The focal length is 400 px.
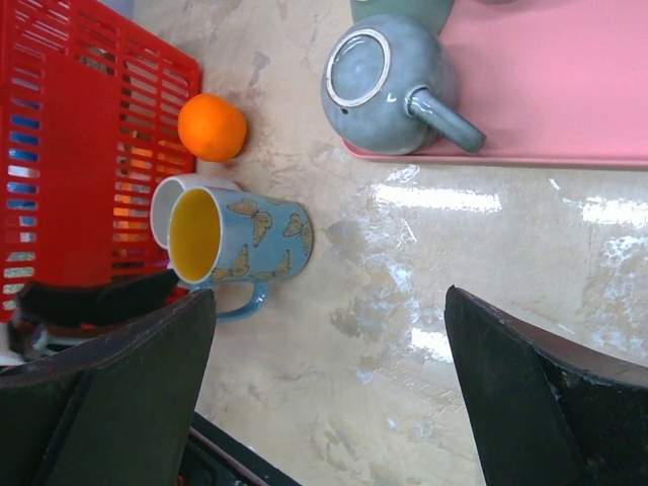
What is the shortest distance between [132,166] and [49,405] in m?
0.458

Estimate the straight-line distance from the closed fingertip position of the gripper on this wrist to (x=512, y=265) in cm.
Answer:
19.4

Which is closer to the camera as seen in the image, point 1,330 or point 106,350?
point 106,350

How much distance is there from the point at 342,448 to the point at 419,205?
0.243 metres

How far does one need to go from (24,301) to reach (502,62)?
40.7cm

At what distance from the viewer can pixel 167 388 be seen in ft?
0.349

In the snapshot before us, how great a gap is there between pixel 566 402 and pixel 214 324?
0.117 metres

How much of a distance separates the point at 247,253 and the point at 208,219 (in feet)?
0.235

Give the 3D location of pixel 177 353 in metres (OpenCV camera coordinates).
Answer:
(-0.044, 0.030, 0.113)

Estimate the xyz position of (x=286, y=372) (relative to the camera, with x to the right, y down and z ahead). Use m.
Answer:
(-0.050, 0.133, 0.431)

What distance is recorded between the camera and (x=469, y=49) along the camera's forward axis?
0.310m

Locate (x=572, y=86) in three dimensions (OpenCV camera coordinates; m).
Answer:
(0.162, -0.110, 0.265)

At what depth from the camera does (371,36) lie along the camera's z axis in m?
0.263

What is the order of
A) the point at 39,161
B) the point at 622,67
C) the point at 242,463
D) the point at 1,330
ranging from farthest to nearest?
the point at 242,463 > the point at 39,161 > the point at 1,330 > the point at 622,67

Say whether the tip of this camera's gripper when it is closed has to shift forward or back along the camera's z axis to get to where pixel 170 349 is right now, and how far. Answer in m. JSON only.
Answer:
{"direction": "back", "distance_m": 0.041}

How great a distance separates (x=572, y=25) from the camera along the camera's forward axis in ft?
0.871

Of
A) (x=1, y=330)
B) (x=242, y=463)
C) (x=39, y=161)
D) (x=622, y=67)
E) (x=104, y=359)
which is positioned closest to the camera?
(x=104, y=359)

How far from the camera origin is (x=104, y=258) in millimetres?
445

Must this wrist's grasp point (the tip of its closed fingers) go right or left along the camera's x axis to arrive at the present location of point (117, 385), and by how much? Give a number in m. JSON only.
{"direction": "left", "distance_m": 0.043}

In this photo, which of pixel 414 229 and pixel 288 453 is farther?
pixel 288 453

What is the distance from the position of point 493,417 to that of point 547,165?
0.223 metres

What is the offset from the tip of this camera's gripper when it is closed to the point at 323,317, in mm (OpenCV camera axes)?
(-7, 51, 251)

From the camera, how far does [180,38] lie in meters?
0.575

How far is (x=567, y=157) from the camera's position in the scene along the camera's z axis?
0.872 feet

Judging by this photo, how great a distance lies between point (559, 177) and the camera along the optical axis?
10.70 inches

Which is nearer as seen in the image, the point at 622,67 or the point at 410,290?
the point at 622,67

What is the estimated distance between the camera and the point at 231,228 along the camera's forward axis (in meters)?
0.324
